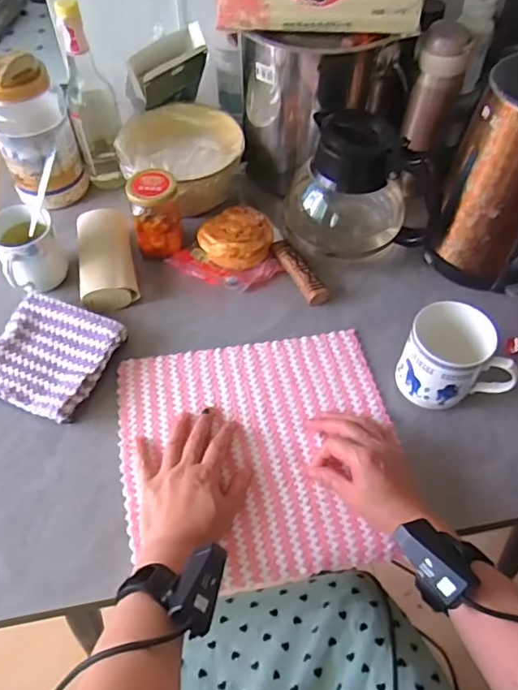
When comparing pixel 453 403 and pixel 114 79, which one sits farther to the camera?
pixel 114 79

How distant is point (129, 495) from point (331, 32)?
22.47 inches

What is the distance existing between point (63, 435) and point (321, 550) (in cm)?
31.1

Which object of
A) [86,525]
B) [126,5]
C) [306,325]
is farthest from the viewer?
[126,5]

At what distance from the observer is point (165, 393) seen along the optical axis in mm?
626

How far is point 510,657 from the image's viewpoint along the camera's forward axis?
37.6cm

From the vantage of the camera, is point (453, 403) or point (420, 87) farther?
point (420, 87)

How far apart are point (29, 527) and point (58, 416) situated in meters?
0.119

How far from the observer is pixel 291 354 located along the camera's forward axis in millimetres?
659

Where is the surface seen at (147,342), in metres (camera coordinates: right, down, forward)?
(-0.140, -0.002, 0.665)

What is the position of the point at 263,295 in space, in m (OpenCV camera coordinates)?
(0.005, -0.065, 0.721)

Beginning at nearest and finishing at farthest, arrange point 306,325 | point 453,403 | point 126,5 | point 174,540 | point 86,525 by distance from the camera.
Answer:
point 174,540 → point 86,525 → point 453,403 → point 306,325 → point 126,5

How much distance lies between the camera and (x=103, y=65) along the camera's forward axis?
0.881m

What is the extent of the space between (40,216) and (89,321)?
15.5 cm

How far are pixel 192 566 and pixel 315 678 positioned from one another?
259mm

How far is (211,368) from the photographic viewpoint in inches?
25.44

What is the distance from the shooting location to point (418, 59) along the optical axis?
68.7 cm

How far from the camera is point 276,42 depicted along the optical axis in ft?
2.219

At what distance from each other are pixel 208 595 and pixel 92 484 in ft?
0.707

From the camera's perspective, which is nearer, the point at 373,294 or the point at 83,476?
the point at 83,476

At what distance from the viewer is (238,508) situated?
0.536 m

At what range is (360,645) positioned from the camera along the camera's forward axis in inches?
22.47

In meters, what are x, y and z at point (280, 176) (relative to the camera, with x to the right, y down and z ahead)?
(0.031, -0.248, 0.817)
